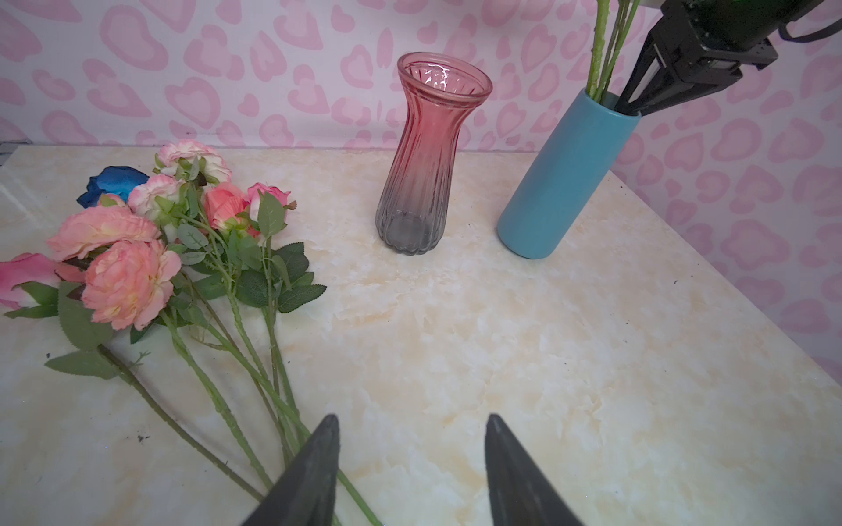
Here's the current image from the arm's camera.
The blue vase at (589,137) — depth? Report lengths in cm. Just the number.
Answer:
33.8
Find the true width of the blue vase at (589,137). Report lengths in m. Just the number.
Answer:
0.083
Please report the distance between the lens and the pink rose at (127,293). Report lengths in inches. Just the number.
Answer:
9.5
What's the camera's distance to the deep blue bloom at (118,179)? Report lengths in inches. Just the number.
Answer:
13.5
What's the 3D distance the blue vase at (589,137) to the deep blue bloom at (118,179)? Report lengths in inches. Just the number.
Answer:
21.5
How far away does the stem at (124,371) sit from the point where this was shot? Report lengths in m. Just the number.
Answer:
0.263
